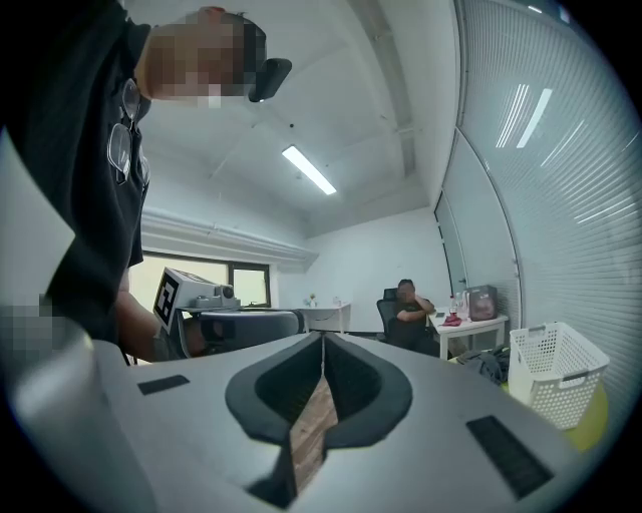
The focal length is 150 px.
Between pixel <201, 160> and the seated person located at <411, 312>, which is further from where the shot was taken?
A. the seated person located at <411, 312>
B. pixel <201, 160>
B
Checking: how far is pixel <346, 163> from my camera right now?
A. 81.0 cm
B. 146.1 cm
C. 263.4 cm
C
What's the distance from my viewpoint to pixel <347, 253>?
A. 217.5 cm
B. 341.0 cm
B
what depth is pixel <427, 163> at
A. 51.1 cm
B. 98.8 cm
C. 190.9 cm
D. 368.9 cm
C
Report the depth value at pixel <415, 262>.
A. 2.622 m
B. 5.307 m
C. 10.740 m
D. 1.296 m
A
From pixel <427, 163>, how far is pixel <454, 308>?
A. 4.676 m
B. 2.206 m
B
